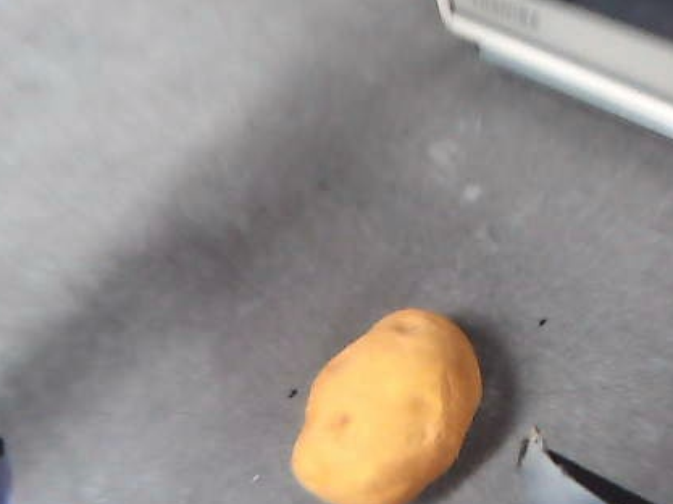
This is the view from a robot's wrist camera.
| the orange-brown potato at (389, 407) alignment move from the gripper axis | 49 mm right; 64 mm down |
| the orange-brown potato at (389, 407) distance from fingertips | 159 mm |
